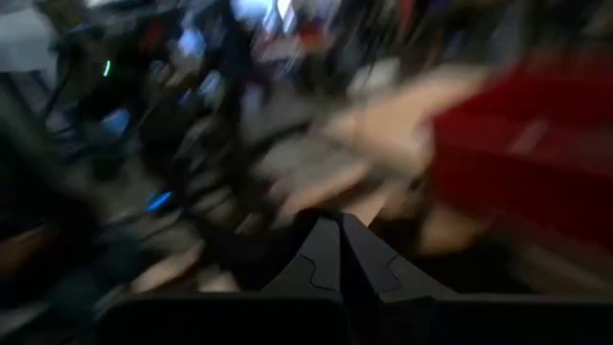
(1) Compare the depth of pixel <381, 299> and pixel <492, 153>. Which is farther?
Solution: Pixel <492, 153>
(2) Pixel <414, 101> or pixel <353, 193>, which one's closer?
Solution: Pixel <353, 193>
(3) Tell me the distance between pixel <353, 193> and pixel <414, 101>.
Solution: 66.9 cm
